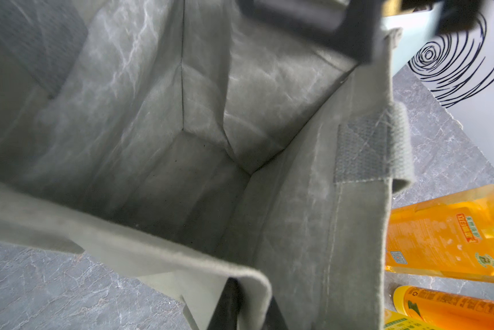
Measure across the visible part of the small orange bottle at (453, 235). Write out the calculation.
True span ~ 9.4 cm
Endpoints: (453, 194), (453, 277)
Apparent span = 277 - 194 = 83 px
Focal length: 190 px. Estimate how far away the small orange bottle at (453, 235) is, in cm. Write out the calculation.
Distance from the camera = focal length * true span / apparent span = 190 * 9.4 / 83 = 21.5 cm
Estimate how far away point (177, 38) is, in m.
0.183
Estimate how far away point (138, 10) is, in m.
0.129
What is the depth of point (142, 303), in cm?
28.9
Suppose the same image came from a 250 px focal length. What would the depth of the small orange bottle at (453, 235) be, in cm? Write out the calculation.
Distance from the camera = focal length * true span / apparent span = 250 * 9.4 / 83 = 28.3 cm
